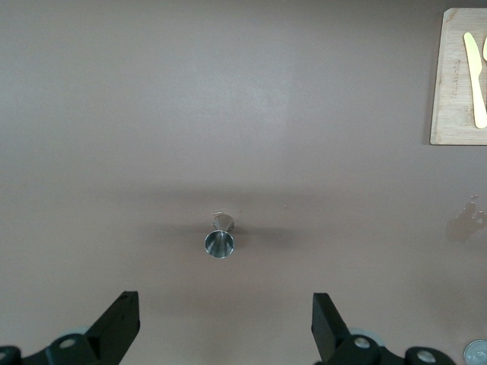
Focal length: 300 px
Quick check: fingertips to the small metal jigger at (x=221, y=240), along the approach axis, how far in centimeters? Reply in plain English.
Ignoring sideways offset, the small metal jigger at (x=221, y=240) is ahead of the fingertips along the gripper's pointing direction by 31.3 cm.

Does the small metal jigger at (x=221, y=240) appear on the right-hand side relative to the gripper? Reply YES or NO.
NO

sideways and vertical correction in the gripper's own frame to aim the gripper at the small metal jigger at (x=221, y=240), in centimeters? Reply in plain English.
To line the gripper up with the small metal jigger at (x=221, y=240) in its own frame, it should move 3.1 cm to the left and 5.5 cm down.

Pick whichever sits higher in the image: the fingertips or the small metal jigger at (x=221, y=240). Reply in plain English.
In the image, the small metal jigger at (x=221, y=240) appears higher than the fingertips.

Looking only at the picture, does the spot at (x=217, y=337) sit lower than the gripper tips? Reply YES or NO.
YES.

